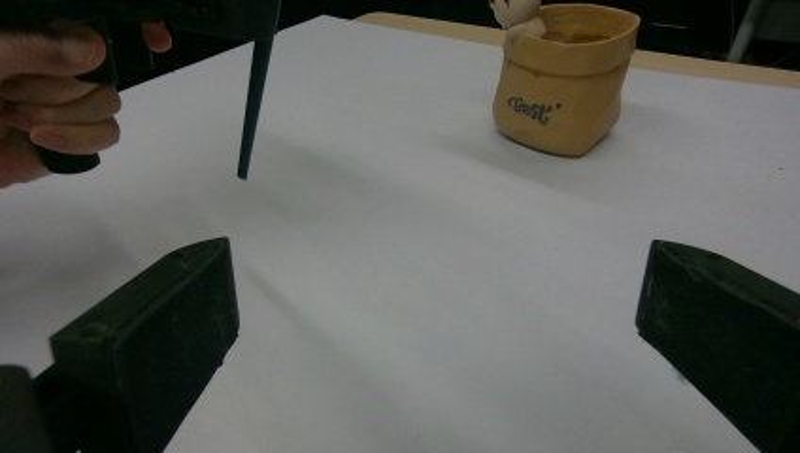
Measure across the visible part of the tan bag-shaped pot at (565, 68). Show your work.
Physical size ≈ 7.3 cm
Edge pixels: (503, 64), (619, 88)
Size in pixels = √((619 − 503)² + (88 − 64)²) = 118 px
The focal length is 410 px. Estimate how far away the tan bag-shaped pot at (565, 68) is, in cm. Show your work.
Distance = focal length × physical size ÷ size in pixels = 410 × 7.3 ÷ 118 = 25.4 cm
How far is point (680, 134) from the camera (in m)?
0.279
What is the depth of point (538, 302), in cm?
19.6
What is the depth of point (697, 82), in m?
0.327
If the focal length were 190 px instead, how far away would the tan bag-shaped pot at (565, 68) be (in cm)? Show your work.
Distance = focal length × physical size ÷ size in pixels = 190 × 7.3 ÷ 118 = 11.8 cm
